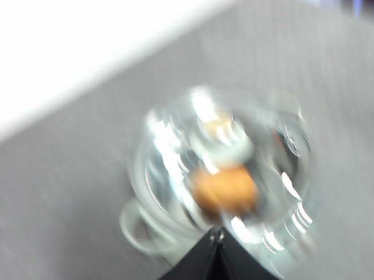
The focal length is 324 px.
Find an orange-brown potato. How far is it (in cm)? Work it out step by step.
Location: (223, 188)
Edges: (193, 196), (257, 188)
Size in the image = √((257 − 193)² + (196 − 188)²) = 64 px
Real size ≈ 9.2 cm
Distance = focal length × real size / size in the image = 324 × 9.2 / 64 = 46.6 cm
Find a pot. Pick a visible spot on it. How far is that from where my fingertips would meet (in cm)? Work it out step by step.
Where the fingertips would meet: pixel (217, 237), depth ≈ 13.3 cm
Pot: pixel (218, 172), depth ≈ 43.4 cm
Ahead = object depth − fingertip depth = 43.4 − 13.3 = 30.1 cm
Right of the fingertips ≈ 0.2 cm
Down from the fingertips ≈ -2.7 cm
Straight-line distance = √(ahead² + right² + down²) = √(30.1² + 0.2² + (-2.7)²) = 30.2 cm
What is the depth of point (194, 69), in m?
0.751
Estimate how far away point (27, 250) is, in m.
0.512
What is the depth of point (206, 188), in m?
0.445
